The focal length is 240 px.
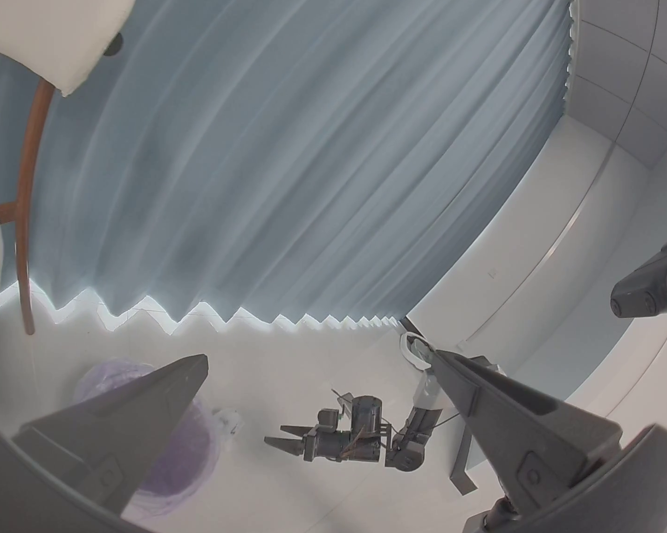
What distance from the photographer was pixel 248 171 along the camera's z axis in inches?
22.25

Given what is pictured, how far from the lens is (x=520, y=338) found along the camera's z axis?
182.6 centimetres

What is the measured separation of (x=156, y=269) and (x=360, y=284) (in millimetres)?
992

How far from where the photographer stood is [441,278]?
223.7 centimetres

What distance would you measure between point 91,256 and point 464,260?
250.5 centimetres

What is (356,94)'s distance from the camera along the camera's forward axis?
0.590 m

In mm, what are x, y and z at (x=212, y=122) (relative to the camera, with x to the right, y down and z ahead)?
(-234, -278, 388)

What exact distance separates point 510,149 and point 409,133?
1056 millimetres

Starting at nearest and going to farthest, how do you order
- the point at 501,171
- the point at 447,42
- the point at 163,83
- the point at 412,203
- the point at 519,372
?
the point at 163,83 < the point at 447,42 < the point at 412,203 < the point at 501,171 < the point at 519,372

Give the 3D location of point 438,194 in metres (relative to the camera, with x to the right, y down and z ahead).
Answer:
(0.527, -0.347, 1.129)

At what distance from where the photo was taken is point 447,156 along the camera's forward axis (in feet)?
3.113

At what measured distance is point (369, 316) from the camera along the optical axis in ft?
5.873

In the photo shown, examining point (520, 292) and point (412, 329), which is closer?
point (520, 292)

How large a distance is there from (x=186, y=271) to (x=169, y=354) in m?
0.286

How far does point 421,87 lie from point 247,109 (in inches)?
20.85

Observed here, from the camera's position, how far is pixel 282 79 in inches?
18.65

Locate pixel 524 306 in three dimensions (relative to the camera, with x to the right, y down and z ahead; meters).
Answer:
(1.668, 0.388, 1.832)

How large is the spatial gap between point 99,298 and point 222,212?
0.532 metres

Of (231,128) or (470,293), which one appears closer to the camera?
(231,128)

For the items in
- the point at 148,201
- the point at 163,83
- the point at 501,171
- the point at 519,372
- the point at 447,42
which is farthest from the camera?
the point at 519,372

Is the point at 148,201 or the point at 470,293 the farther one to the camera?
the point at 470,293

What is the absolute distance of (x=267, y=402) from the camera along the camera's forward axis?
31.47 inches

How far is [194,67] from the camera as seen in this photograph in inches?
13.45
